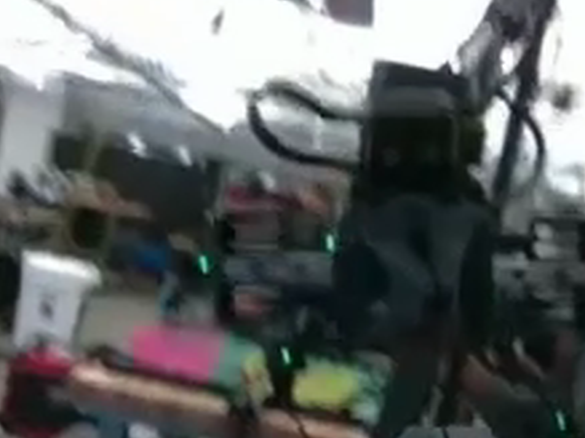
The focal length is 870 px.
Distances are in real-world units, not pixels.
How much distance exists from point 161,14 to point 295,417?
157.00 inches

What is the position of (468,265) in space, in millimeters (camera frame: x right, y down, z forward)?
(81, 22, 392)

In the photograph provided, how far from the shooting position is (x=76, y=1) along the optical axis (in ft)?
17.755

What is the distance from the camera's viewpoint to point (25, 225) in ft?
17.903

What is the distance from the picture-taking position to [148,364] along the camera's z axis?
6.543 feet

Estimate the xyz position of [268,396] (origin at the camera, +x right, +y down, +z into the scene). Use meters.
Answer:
(-0.050, 0.397, 1.906)

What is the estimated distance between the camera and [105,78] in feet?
17.756

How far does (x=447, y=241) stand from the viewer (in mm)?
402

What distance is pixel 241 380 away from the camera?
1997 millimetres

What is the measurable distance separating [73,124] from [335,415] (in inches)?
155.06

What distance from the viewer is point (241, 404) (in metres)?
1.795

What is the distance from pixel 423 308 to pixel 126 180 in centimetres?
513.4

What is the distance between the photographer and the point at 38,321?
509.8cm

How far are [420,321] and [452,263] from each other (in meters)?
0.034

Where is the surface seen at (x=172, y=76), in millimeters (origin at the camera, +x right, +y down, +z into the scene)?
(-700, -835, 5376)

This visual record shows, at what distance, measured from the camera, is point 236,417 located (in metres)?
1.762

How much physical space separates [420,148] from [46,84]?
5.301 meters
